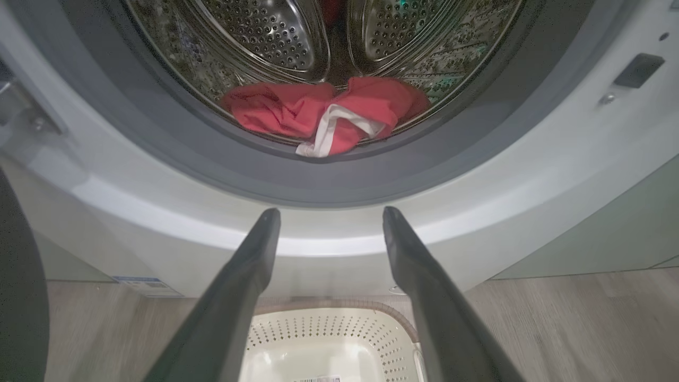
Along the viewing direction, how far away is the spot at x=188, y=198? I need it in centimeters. 26.6 centimeters.
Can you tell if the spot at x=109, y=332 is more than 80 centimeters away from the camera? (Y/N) N.
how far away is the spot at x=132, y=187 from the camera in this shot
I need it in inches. 9.6 inches.
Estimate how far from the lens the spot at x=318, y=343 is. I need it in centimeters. 49.2 centimeters.
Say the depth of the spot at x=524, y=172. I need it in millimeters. 255 millimeters.
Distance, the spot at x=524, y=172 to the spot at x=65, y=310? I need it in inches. 31.7 inches.
